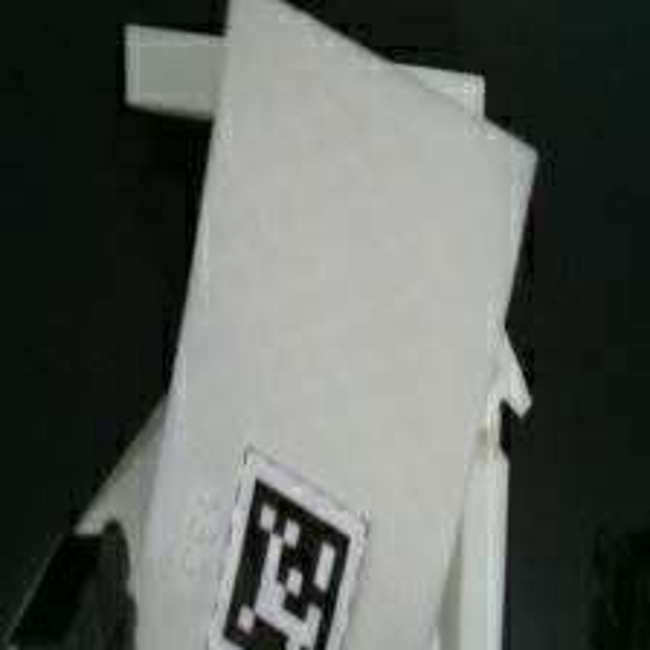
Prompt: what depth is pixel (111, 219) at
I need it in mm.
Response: It's 249mm away.

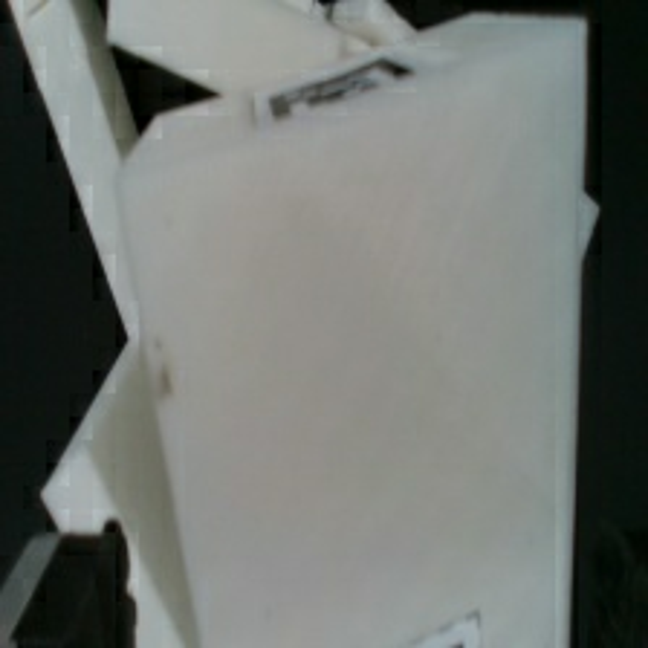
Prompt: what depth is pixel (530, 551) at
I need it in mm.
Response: It's 74mm away.

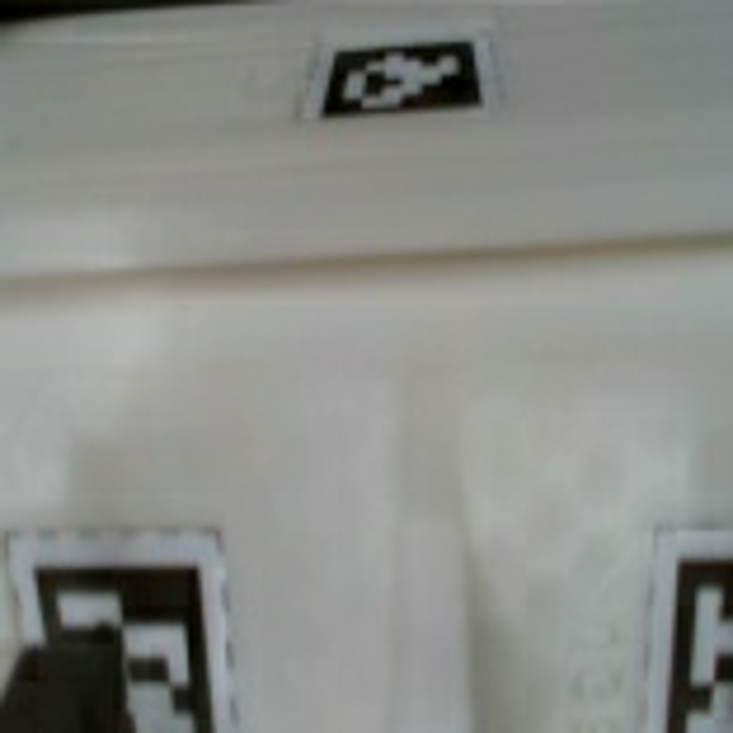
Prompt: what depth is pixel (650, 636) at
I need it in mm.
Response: It's 85mm away.

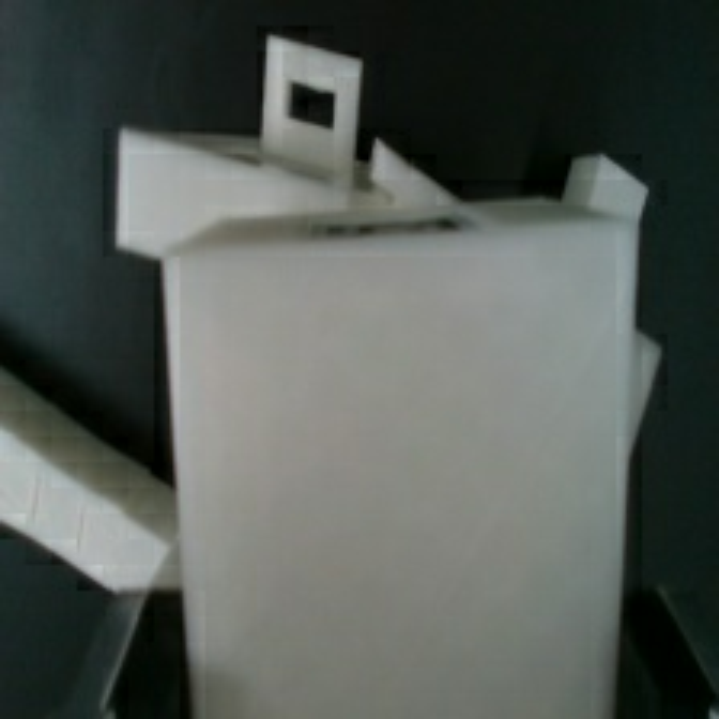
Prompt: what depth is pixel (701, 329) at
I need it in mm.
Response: It's 227mm away.

